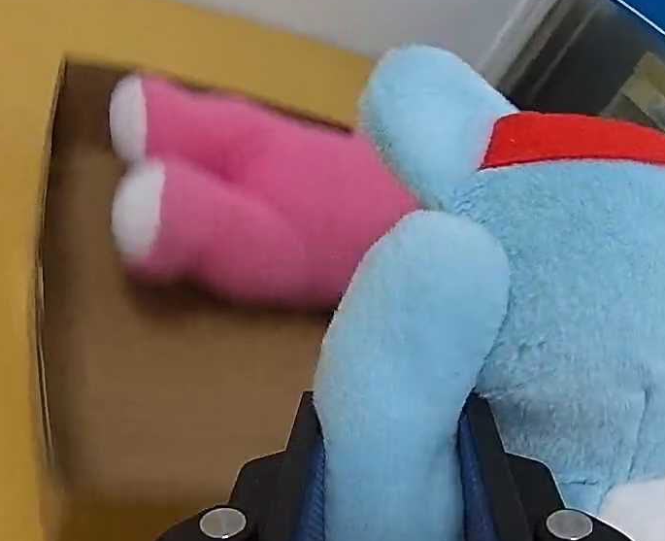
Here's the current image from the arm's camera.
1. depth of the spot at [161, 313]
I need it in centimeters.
about 38.6 cm
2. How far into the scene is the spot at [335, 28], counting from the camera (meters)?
about 0.961 m
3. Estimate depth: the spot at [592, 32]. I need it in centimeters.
about 103.7 cm
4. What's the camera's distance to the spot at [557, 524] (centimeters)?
about 7.6 cm
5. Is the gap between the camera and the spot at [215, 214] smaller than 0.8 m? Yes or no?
yes
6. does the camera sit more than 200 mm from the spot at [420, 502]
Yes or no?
no
